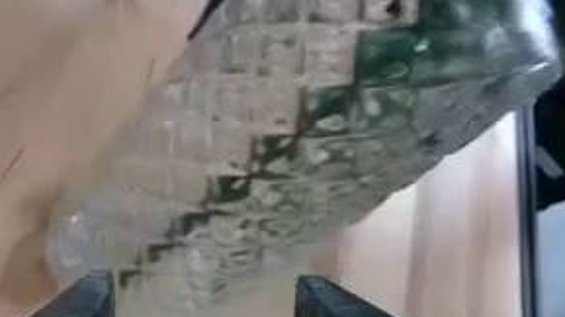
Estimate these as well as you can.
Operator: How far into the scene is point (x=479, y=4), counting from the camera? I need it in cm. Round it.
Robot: 11 cm
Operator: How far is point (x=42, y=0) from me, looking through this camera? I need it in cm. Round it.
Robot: 20 cm
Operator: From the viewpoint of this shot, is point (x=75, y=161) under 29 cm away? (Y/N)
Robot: Y
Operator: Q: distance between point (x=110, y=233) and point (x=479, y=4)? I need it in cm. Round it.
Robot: 9 cm
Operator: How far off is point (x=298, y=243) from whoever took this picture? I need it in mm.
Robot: 134 mm
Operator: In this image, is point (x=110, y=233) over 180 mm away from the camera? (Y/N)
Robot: N
